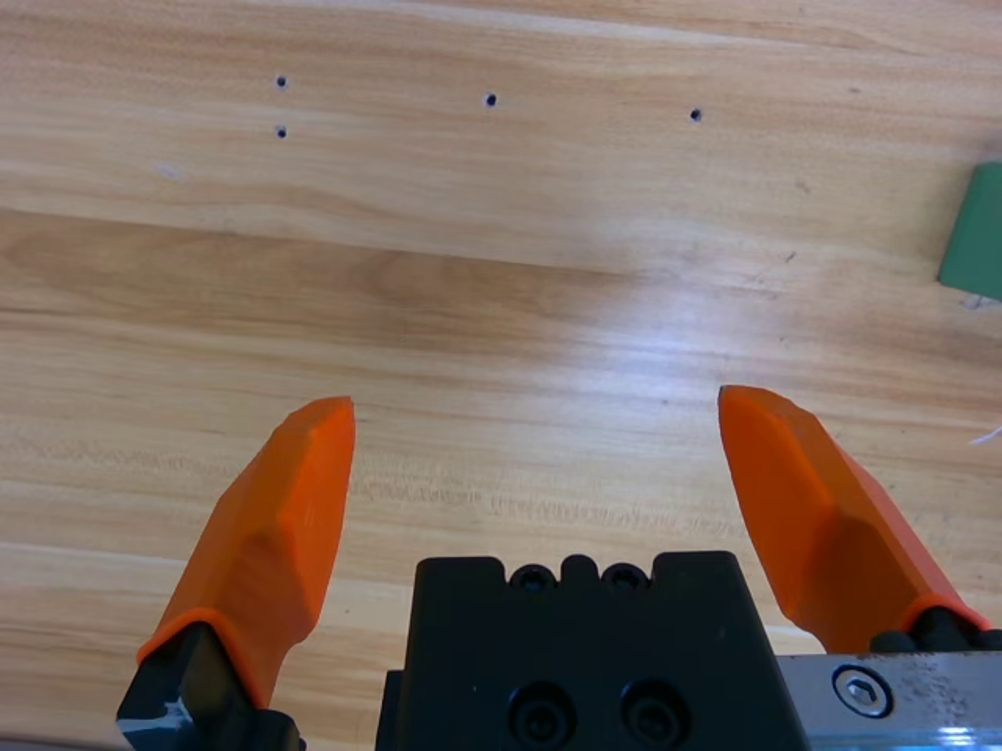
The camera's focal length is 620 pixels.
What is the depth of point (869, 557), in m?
0.091
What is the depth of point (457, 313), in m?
0.224
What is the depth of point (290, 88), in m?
0.202
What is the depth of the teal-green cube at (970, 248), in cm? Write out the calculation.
Actual size ≈ 3.7 cm
Edges: (970, 180), (970, 291)
Size in the image = 291 - 180 = 111 px
Depth = focal length × actual size / size in the image = 620 × 3.7 / 111 = 20.7 cm
